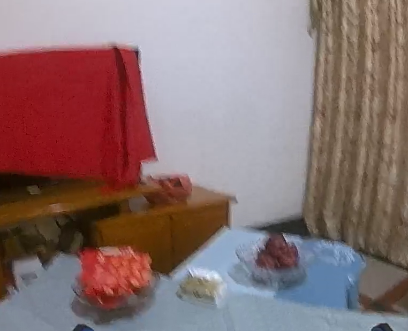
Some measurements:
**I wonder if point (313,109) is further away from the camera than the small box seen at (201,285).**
yes

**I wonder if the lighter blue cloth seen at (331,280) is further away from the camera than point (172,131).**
no

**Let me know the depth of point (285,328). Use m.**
I'd estimate 0.764 m.

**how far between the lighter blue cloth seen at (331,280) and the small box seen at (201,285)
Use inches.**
About 18.5 in apart.

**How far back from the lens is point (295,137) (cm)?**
Roughly 287.7 cm.

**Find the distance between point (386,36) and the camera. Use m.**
About 2.295 m from the camera.

